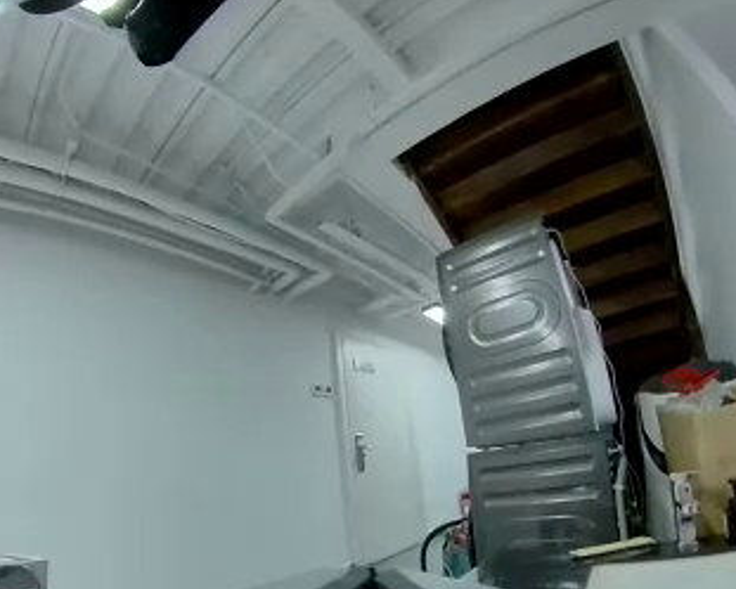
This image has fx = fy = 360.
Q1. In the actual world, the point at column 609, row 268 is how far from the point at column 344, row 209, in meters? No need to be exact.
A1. My estimate is 1.83 m.

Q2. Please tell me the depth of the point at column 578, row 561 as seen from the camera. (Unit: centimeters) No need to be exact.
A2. I'd estimate 63 cm.

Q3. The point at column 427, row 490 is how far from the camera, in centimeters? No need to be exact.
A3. It's roughly 351 cm from the lens.

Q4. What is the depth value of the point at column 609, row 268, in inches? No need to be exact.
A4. Maybe 86 in.

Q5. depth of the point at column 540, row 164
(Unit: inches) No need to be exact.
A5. Roughly 77 in from the viewpoint.

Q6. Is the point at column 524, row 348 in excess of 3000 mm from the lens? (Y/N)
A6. N

